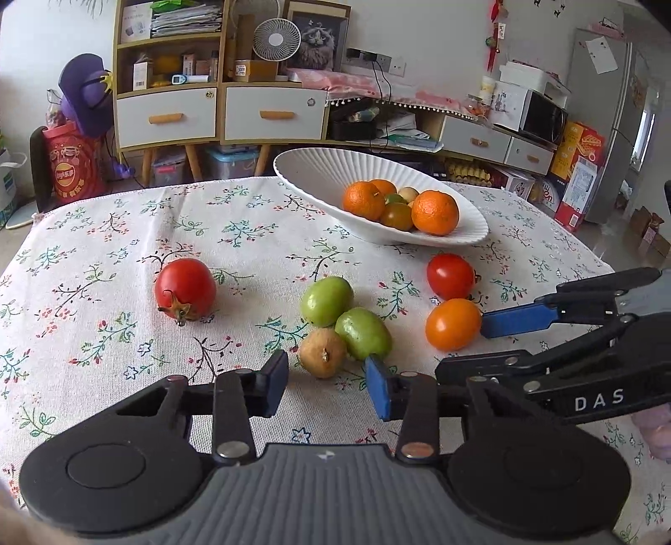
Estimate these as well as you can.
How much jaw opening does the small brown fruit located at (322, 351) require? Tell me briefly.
I'd put it at 1 inch.

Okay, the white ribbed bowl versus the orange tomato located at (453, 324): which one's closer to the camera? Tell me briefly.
It's the orange tomato.

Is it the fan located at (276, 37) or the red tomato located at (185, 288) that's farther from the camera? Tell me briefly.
The fan, I'd say.

